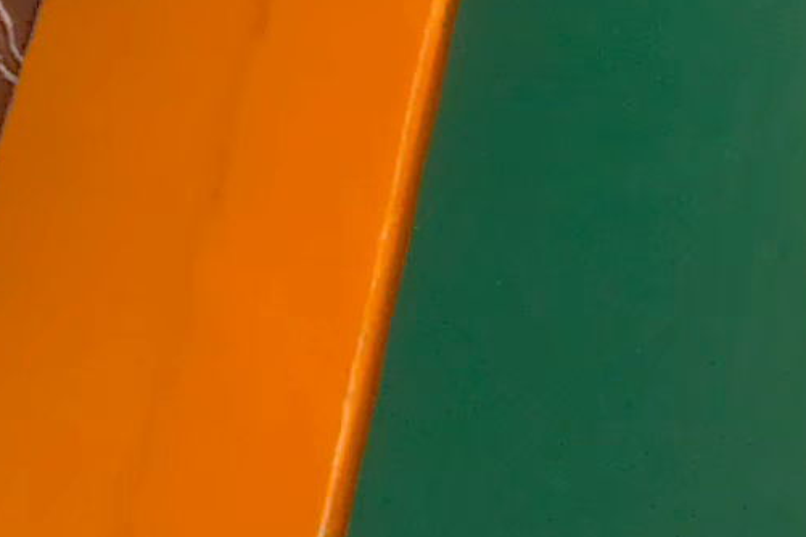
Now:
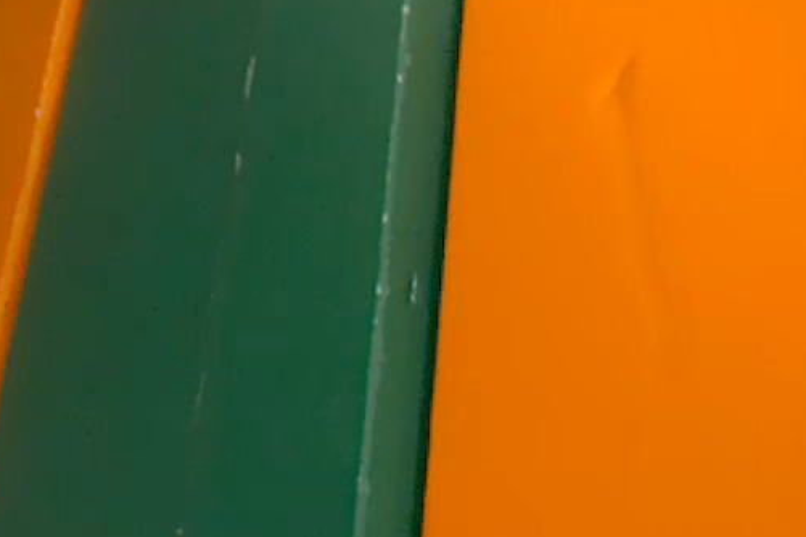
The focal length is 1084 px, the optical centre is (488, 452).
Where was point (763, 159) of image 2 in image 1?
out of view
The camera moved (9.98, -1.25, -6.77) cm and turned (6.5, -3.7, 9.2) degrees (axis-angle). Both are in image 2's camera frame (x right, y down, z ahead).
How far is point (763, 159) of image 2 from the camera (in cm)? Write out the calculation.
In image 1: out of view, so can't triangulate
Estimated depth ≈ 11.8 cm
